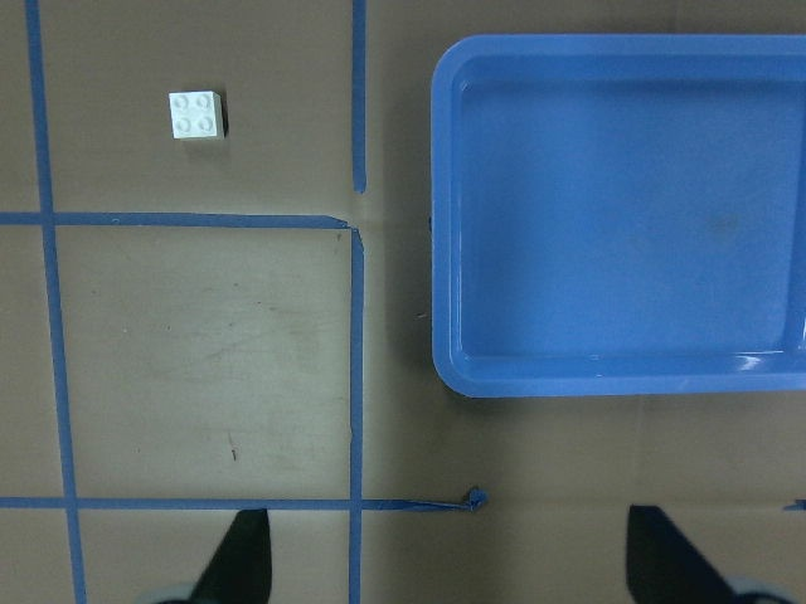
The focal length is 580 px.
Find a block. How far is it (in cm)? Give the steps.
Pixel: (197, 118)
Endpoints: (171, 116), (220, 114)
Size in pixels = sqrt((220 - 171)^2 + (116 - 114)^2) = 49 px
Actual size ≈ 3.3 cm
Depth = focal length * actual size / size in pixels = 580 * 3.3 / 49 = 39.1 cm
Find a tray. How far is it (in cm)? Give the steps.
Pixel: (620, 246)
Endpoints: (618, 35), (618, 393)
Size in pixels = 393 - 35 = 358 px
Actual size ≈ 24.9 cm
Depth = focal length * actual size / size in pixels = 580 * 24.9 / 358 = 40.3 cm
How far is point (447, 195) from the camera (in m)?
0.395
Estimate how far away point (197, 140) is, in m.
0.414
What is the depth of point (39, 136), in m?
0.411
